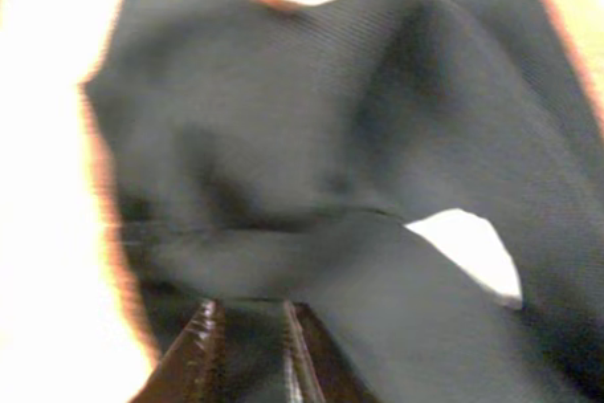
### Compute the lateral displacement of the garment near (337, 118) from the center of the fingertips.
0.030 meters to the right

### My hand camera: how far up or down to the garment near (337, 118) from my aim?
0.013 meters up

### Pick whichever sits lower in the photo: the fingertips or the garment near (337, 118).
the fingertips

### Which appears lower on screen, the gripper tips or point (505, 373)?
point (505, 373)

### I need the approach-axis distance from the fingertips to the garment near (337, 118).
0.100 meters

